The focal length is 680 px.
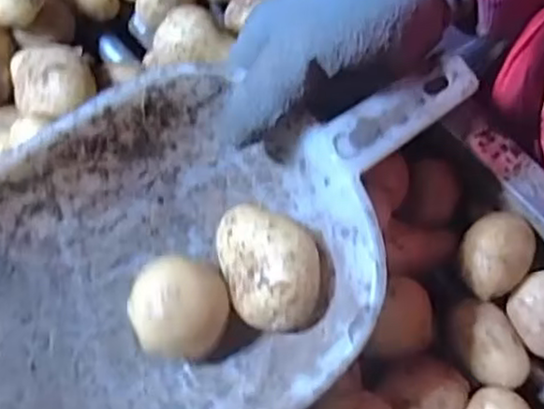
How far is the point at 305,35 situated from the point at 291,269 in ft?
0.38

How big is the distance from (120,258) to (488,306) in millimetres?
219

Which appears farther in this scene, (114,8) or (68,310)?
(114,8)

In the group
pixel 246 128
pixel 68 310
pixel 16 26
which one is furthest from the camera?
pixel 16 26

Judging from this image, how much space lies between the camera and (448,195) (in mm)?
446

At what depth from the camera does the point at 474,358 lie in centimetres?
40.1

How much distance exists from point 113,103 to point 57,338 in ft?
0.42

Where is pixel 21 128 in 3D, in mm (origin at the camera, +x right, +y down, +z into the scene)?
(-144, -44, 398)

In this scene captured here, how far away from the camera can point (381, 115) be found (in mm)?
343

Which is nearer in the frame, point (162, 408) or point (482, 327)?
point (162, 408)

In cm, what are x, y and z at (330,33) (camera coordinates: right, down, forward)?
(2.7, -7.8, 31.0)

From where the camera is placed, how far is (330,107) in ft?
1.12

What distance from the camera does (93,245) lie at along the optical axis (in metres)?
0.38

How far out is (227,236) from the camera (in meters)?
0.36

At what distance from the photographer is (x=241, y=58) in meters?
0.35

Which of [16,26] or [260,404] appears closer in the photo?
[260,404]

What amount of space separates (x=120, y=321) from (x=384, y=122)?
17.9 centimetres

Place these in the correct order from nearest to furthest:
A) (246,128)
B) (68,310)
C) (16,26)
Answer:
(246,128) < (68,310) < (16,26)

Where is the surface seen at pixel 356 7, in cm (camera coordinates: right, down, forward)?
(3.9, -9.1, 31.4)

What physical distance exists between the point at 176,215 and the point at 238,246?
0.05 meters

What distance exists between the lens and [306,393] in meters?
0.33

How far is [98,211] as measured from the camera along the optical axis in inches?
14.86

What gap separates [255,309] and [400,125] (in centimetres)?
11.9
